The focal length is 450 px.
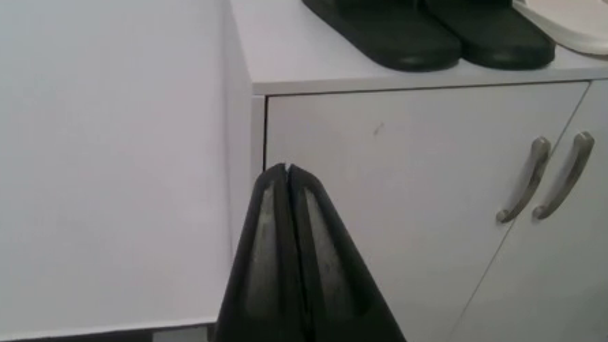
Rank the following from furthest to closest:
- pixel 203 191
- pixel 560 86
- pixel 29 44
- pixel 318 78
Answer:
1. pixel 203 191
2. pixel 29 44
3. pixel 560 86
4. pixel 318 78

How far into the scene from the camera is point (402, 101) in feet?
1.189

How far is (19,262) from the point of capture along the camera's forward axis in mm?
758

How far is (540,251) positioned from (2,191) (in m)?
0.777

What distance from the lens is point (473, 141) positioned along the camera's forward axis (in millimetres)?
409

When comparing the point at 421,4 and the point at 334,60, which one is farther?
the point at 421,4

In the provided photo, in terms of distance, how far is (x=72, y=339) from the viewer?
2.976 feet

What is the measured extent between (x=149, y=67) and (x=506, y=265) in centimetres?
52.9

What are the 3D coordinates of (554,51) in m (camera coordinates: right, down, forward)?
(0.196, -0.095, 0.383)

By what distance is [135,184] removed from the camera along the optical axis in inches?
28.15

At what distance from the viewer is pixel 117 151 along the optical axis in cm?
67.3

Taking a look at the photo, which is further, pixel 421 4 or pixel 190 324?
pixel 190 324

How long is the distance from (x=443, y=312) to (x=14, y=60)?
66.1cm

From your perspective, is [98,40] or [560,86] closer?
[560,86]

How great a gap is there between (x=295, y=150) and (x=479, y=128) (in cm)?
16.3

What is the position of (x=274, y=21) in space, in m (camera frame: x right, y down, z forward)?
(-0.029, -0.138, 0.418)

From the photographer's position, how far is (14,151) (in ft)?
2.074

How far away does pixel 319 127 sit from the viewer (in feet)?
1.166

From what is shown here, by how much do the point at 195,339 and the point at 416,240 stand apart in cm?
72.0

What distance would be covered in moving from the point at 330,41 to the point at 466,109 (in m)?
0.126

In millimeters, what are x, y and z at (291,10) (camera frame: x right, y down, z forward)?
(-15, -158, 447)

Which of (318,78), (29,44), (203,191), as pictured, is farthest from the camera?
(203,191)

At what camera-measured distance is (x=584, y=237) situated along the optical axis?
0.546 metres
